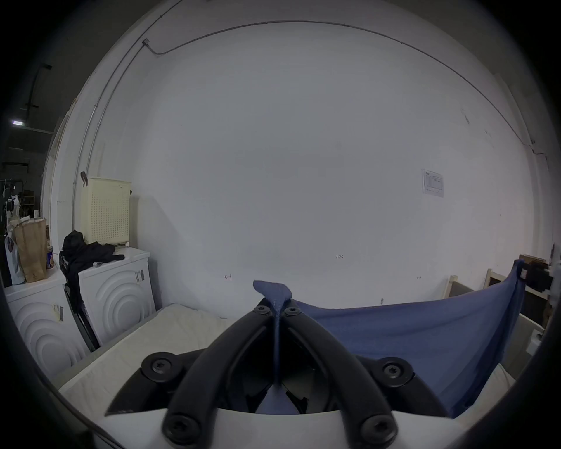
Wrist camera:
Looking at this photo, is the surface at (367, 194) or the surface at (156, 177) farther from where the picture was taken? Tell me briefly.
My answer is the surface at (156, 177).

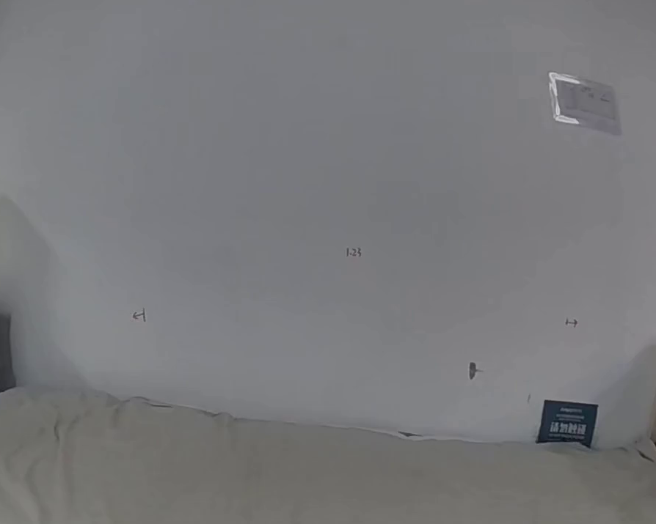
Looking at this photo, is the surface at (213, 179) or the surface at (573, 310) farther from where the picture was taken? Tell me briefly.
My answer is the surface at (213, 179).

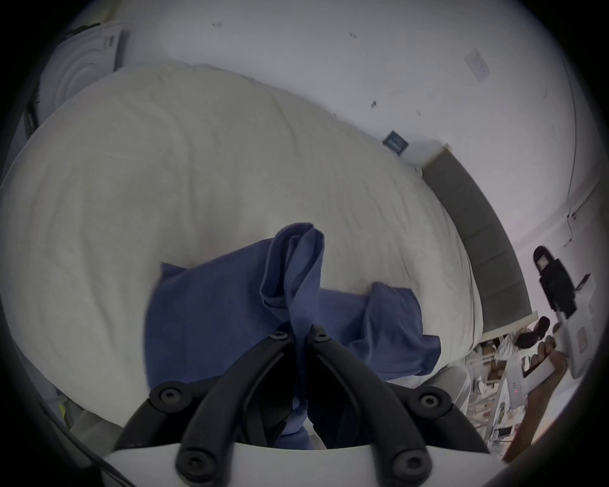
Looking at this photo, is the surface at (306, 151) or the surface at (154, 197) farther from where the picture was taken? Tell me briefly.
My answer is the surface at (306, 151).

